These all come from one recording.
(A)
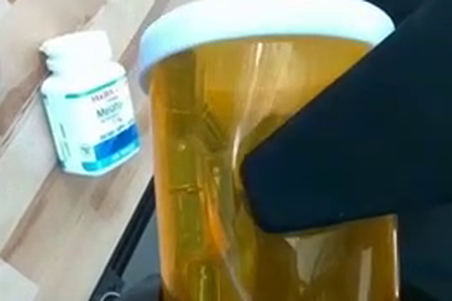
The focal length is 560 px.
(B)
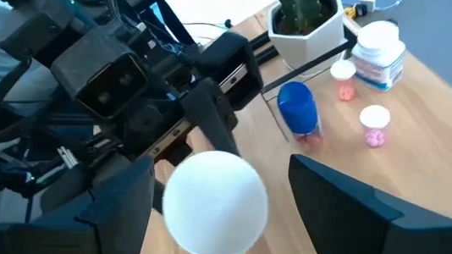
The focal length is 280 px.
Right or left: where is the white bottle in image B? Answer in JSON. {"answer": "right"}
